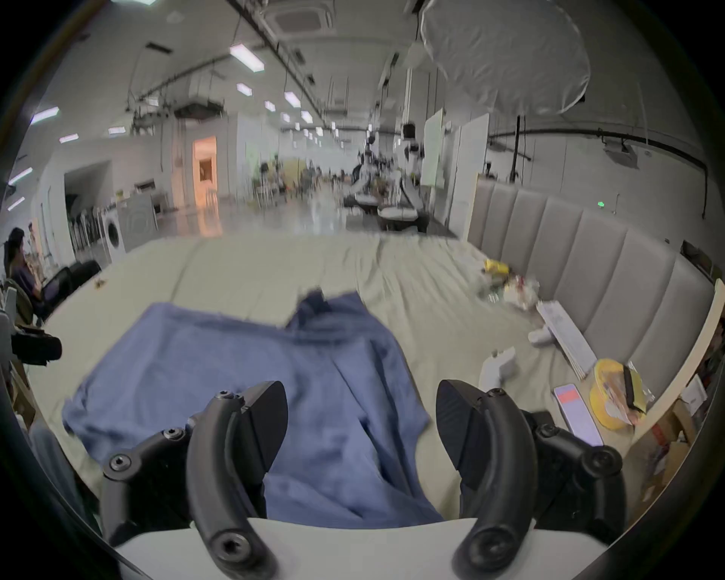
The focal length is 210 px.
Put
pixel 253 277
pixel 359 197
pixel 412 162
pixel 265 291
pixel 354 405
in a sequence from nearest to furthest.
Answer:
pixel 354 405 → pixel 265 291 → pixel 253 277 → pixel 412 162 → pixel 359 197

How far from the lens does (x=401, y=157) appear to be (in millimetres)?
2409

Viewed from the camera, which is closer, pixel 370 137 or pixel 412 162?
pixel 412 162

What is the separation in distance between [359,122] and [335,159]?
1.635 meters

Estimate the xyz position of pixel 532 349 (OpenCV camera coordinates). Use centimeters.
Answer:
(38.6, 13.3, 37.6)

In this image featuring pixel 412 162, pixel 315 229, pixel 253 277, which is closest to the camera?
pixel 253 277

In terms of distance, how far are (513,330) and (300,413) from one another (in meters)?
0.489

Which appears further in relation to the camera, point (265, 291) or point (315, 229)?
point (315, 229)

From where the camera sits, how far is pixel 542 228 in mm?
526

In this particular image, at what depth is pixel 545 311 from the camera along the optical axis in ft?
1.293

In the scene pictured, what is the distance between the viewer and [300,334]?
389mm

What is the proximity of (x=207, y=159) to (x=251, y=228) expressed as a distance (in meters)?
4.756

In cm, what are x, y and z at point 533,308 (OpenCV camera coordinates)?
(50.2, 5.4, 49.9)

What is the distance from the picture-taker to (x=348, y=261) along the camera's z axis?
2.315 ft

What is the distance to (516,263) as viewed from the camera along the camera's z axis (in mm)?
665

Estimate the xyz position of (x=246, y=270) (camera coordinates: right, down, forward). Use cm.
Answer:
(-36.5, -6.1, 60.8)

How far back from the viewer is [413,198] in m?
2.683

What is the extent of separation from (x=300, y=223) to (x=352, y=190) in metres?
1.281

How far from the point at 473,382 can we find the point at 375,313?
9.82 inches

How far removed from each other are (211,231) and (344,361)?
12.929 ft

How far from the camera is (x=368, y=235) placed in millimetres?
988

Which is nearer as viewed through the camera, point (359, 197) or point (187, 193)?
point (359, 197)

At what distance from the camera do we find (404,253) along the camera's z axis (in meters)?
0.809
